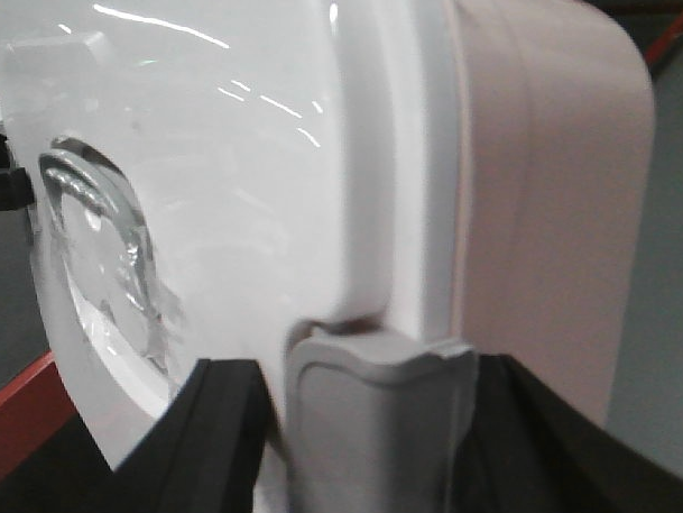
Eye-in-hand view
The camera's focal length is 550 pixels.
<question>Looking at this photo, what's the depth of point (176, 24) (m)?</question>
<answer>0.115</answer>
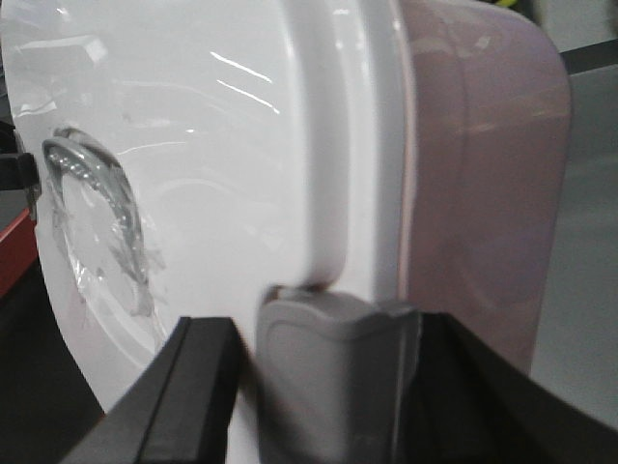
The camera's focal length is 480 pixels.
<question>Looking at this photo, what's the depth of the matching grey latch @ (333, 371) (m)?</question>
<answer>0.081</answer>
